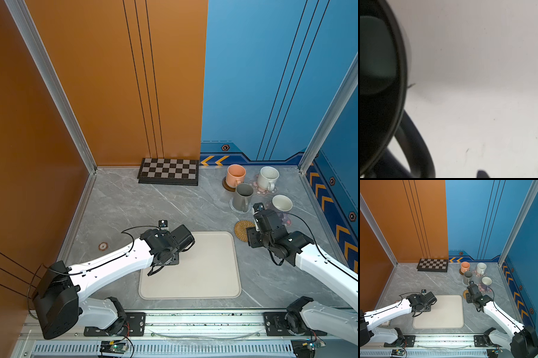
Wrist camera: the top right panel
Input: Measure the point at (485, 119) to the point at (445, 3), straight line. (in cm) Digits only.
Output: 9.1
Input: Along the viewing direction, how far away is the point at (536, 166) in cm? Digits only.
Output: 20.2
Input: Need depth of the point at (419, 12) from the camera. (in cm) Digits only.
Output: 17.5
Input: The point at (445, 3) — depth in cm? Digits only.
Output: 17.5
Input: What distance is the point at (485, 119) from the camera at in cm? Digits only.
Output: 19.4
Input: Looking at this photo, what's the depth of the point at (486, 125) in cm? Digits only.
Output: 19.5
Input: Estimate the distance between the camera and the point at (531, 146). (in cm) Digits only.
Output: 19.9
